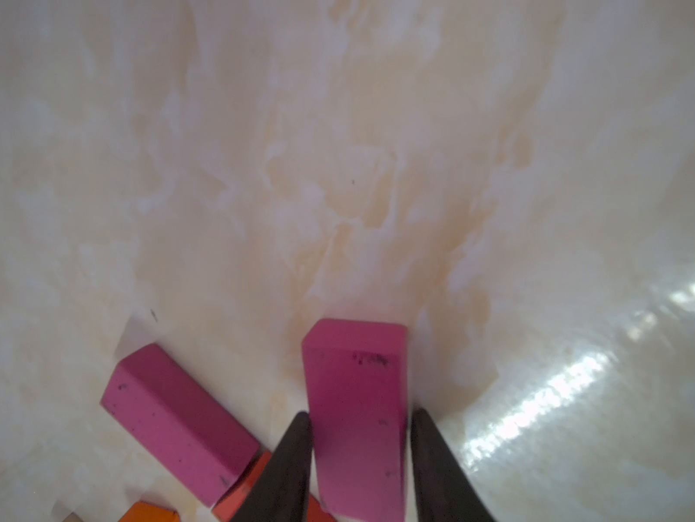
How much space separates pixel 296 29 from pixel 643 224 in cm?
9.4

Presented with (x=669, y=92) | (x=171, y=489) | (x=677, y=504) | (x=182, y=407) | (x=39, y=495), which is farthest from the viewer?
(x=39, y=495)

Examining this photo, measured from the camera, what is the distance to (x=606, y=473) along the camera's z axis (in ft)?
0.267

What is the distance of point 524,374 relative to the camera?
81 mm

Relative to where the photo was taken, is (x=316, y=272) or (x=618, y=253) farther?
(x=316, y=272)

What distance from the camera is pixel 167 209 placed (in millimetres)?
103

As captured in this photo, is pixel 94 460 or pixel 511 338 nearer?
pixel 511 338

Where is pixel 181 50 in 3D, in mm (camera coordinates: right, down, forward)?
(-48, -57, 86)

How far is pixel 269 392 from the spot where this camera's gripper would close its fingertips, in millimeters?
38

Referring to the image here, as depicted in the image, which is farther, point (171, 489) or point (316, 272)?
point (171, 489)

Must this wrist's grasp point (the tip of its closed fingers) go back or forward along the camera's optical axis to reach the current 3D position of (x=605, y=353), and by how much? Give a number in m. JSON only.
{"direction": "back", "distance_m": 0.022}

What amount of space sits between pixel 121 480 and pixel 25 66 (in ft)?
0.606

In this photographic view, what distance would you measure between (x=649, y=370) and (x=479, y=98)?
76 mm

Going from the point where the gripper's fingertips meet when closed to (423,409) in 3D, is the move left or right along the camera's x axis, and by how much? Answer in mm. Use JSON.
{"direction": "right", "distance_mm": 21}

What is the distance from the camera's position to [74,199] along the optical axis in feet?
0.380

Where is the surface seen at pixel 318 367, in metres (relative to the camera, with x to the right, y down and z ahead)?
(-0.008, 0.028, 0.082)

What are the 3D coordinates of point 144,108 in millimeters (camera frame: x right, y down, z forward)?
(-65, -45, 95)

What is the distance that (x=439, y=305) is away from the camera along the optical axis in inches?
3.27

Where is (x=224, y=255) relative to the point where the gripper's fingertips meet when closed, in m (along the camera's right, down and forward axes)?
(-0.046, -0.053, 0.006)

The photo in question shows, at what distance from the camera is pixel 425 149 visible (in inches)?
2.90

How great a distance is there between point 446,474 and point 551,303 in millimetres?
47

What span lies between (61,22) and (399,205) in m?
0.121

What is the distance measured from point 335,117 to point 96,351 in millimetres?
149

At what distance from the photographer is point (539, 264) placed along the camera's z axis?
7.3cm

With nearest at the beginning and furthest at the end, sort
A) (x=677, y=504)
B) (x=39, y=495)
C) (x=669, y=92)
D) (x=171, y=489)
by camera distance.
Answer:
(x=669, y=92), (x=677, y=504), (x=171, y=489), (x=39, y=495)

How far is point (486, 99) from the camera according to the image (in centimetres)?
6.7

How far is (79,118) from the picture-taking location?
0.104 metres
